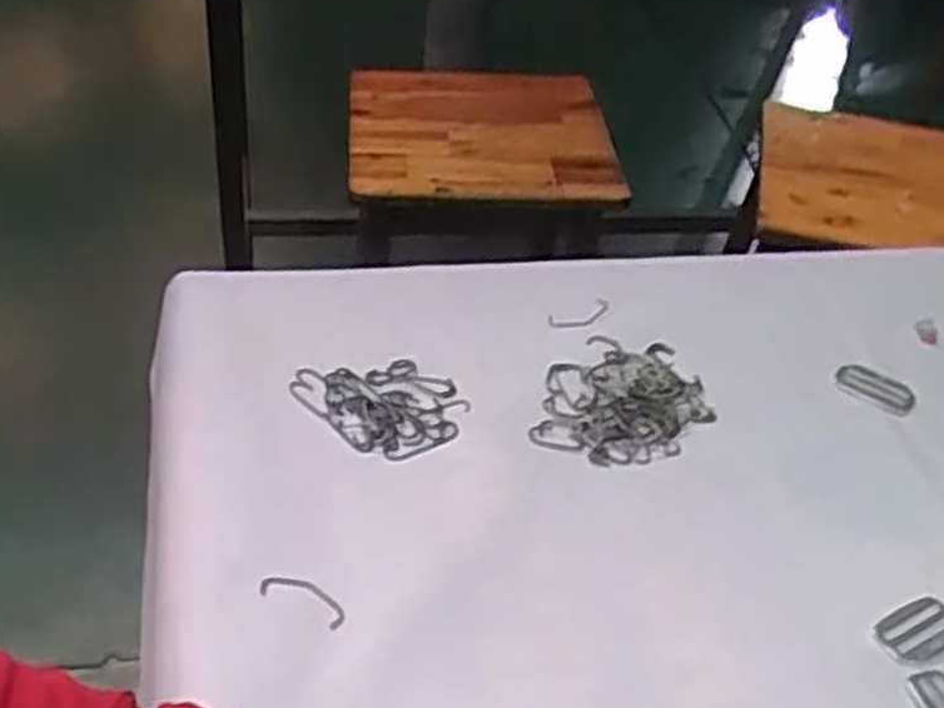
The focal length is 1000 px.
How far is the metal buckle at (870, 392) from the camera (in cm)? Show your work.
Endpoints: (837, 369), (914, 407)
Real size ≈ 5.2 cm
Size in the image = √((914 − 837)² + (407 − 369)²) = 86 px
Distance = focal length × real size ÷ size in the image = 1000 × 5.2 ÷ 86 = 60.5 cm
